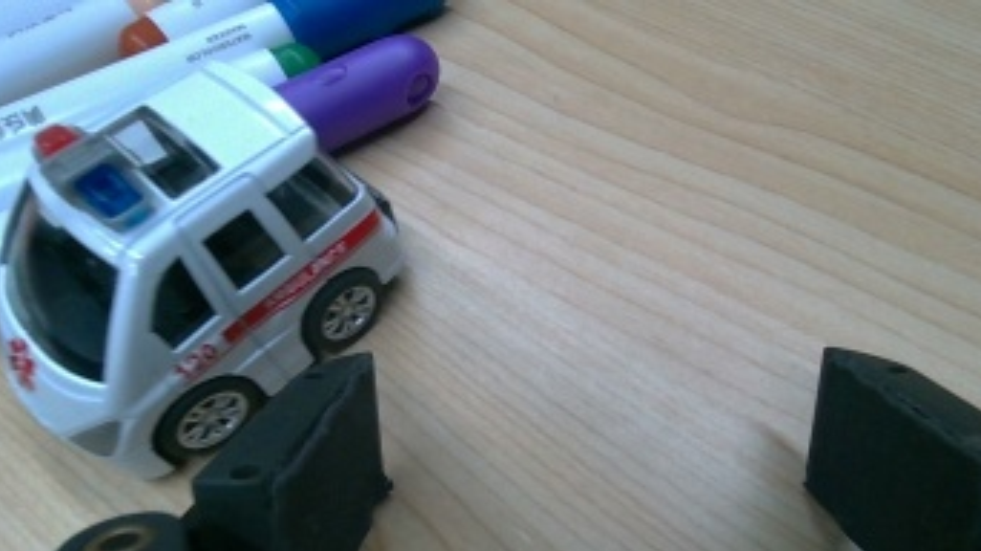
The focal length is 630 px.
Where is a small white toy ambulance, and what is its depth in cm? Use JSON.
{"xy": [202, 253], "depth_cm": 9.1}
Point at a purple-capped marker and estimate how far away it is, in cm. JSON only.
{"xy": [371, 87], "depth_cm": 13.6}
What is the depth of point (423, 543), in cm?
10.0
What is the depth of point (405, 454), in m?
0.11
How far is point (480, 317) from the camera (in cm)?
12.1
